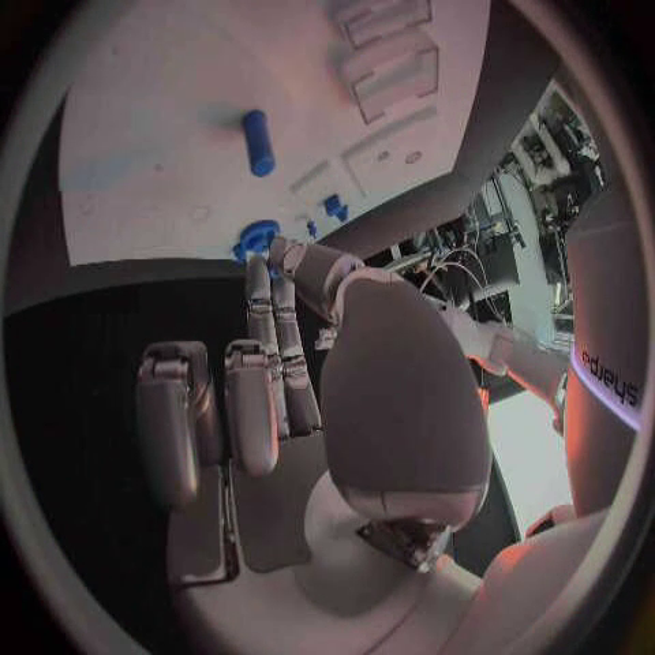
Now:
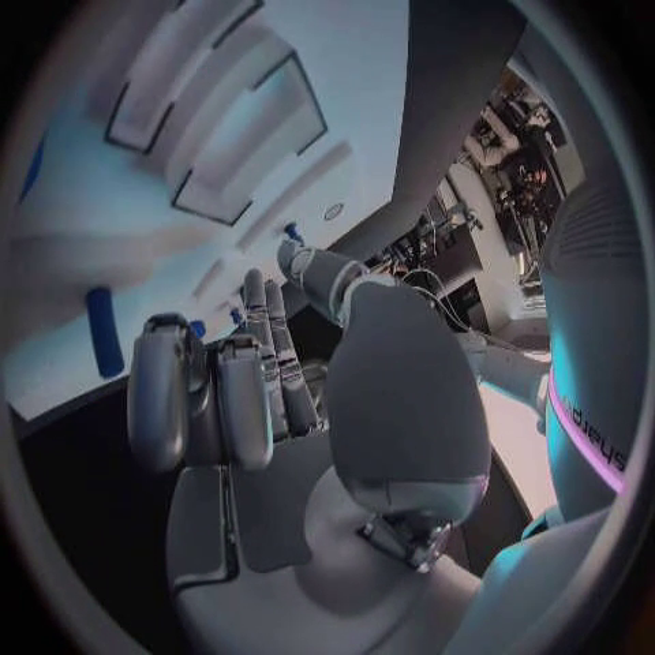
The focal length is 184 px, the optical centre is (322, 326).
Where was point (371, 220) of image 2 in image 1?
[431, 187]
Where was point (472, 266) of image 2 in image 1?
[510, 278]
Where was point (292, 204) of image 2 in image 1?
[392, 136]
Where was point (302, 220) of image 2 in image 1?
[391, 155]
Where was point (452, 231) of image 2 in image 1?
[494, 237]
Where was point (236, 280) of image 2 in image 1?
[326, 190]
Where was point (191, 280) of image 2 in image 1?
[299, 168]
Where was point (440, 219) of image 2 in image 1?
[484, 222]
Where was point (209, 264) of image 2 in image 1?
[319, 159]
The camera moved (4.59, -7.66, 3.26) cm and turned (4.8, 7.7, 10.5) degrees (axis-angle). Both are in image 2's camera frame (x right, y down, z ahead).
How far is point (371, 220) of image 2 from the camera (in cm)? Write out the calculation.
In image 1: (431, 187)
Lens distortion: too large to triangulate
Estimated depth ~ 28.8 cm
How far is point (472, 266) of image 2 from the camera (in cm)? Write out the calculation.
In image 1: (510, 278)
Lens distortion: too large to triangulate
Estimated depth ~ 111.2 cm
